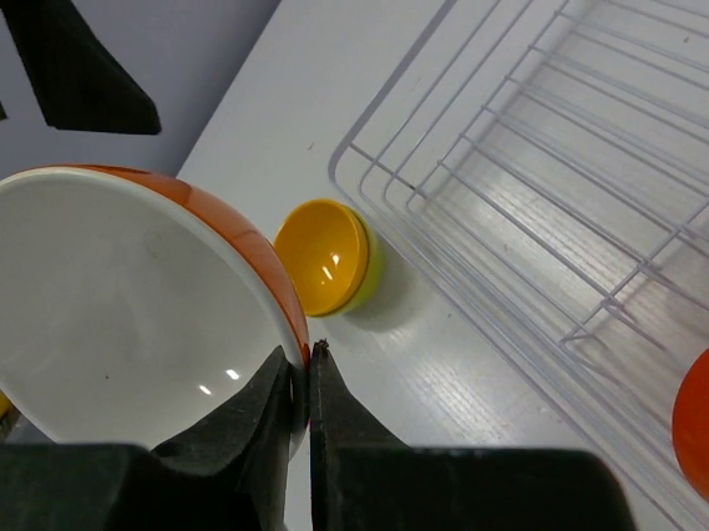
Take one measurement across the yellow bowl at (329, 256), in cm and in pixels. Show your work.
Actual size ≈ 11.5 cm
Edge pixels: (304, 202), (353, 306)
Size in the image = sqrt((353 - 304)^2 + (306 - 202)^2) = 115 px
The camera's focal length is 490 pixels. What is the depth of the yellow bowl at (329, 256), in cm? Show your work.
Depth = focal length * actual size / size in the image = 490 * 11.5 / 115 = 49.0 cm
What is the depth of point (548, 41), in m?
0.423
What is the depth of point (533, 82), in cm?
42.6
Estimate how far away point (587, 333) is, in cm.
36.4
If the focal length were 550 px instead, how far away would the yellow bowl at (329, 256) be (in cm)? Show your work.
Depth = focal length * actual size / size in the image = 550 * 11.5 / 115 = 55.0 cm
